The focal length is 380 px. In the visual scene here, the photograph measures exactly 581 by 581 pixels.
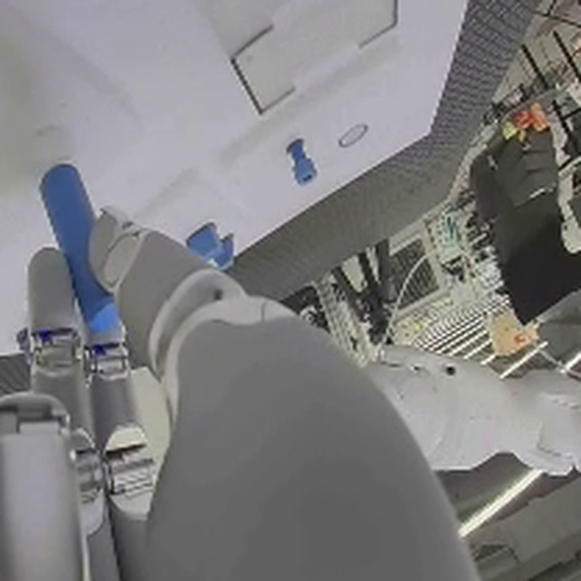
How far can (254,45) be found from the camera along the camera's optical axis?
0.131 meters

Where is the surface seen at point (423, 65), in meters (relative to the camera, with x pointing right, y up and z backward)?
(0.088, 0.115, -0.227)

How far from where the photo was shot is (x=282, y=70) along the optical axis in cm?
14.9

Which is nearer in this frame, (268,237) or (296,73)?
(296,73)

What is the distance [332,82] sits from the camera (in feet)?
0.647

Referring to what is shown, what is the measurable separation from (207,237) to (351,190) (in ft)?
0.591

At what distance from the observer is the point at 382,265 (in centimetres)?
80.9

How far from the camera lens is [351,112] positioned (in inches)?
9.30

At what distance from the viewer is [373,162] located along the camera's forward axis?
0.334 metres

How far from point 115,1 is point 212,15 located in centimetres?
3.7

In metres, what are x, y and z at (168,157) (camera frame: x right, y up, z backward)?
(-0.059, 0.056, -0.183)

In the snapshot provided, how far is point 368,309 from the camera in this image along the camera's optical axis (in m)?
0.856

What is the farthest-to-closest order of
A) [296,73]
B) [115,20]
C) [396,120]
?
1. [396,120]
2. [296,73]
3. [115,20]

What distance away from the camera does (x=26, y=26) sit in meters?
0.085

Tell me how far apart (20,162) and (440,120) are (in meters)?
0.332

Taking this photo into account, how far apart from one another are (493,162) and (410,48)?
1786 millimetres

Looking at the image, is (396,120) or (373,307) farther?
(373,307)

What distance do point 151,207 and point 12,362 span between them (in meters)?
0.207

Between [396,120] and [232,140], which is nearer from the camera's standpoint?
[232,140]

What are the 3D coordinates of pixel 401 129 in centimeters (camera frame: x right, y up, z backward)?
(9.2, 10.5, -30.0)

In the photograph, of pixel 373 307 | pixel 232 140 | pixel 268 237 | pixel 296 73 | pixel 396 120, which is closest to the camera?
pixel 296 73

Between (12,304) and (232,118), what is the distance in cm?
17.4

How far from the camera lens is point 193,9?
0.119m
